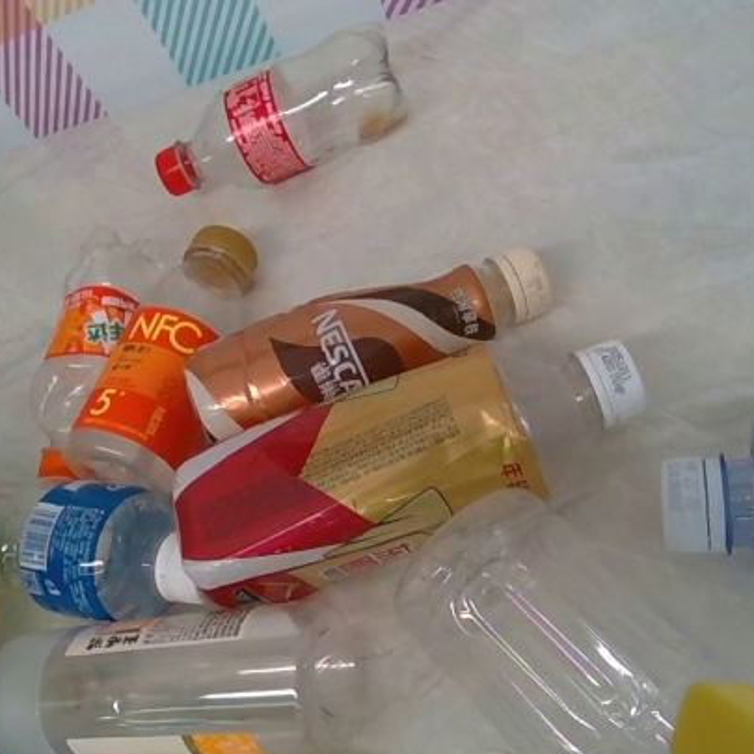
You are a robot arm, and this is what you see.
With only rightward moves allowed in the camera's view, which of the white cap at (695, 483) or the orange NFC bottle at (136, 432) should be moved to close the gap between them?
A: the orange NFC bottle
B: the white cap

A: the orange NFC bottle

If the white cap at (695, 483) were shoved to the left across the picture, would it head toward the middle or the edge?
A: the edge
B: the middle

B: the middle

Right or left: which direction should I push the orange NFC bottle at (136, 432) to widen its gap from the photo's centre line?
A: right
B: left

B: left

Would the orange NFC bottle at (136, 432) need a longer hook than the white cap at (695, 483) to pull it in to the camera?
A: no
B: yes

B: yes

